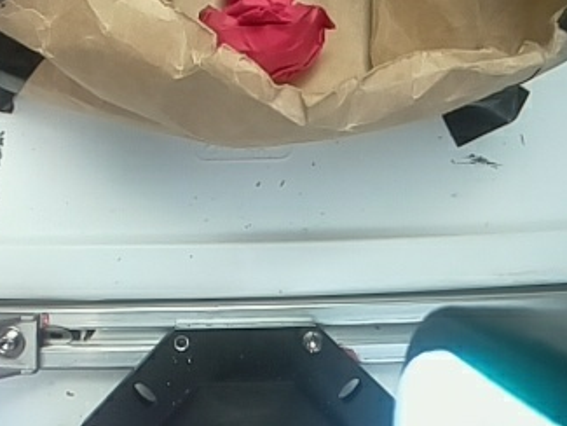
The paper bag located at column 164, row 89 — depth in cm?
16.9 cm
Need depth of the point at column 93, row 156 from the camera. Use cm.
27.5 cm
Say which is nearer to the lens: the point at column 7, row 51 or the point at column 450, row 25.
the point at column 7, row 51
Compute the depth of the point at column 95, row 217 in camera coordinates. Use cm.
27.6 cm
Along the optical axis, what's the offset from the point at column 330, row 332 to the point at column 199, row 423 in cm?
-6.3 cm
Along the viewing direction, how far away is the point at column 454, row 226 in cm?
30.6 cm
